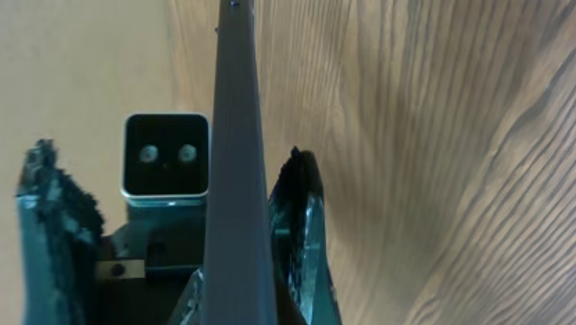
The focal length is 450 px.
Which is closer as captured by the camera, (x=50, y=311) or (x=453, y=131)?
(x=50, y=311)

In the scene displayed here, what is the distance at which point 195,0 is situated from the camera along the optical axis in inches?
17.68

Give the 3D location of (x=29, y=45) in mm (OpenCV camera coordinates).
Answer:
(-253, -115, 414)

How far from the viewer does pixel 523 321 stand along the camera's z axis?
13.27 inches

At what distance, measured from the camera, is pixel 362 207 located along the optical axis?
0.409 metres

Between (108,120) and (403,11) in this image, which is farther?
(108,120)

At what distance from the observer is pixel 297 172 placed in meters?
0.158

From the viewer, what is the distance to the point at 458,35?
0.269m

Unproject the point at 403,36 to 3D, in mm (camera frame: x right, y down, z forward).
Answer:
(75, -82, 296)

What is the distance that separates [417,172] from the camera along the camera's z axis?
0.344 m

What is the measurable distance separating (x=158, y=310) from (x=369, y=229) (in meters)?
0.276

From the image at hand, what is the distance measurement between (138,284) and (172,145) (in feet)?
0.218

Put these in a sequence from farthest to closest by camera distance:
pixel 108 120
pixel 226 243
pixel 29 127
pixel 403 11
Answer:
pixel 108 120
pixel 29 127
pixel 403 11
pixel 226 243

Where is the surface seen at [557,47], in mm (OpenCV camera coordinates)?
(136, -58, 235)

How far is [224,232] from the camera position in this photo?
2.82 inches

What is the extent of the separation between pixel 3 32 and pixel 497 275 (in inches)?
18.18

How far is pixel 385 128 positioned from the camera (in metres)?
0.346

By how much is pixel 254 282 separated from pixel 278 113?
37.5cm

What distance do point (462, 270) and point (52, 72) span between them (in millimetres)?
425

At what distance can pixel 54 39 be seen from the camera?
0.429 m

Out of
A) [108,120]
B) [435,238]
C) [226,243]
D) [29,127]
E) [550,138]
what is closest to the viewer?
[226,243]

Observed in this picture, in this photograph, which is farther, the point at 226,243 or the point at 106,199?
the point at 106,199

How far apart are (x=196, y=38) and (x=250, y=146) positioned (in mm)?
433
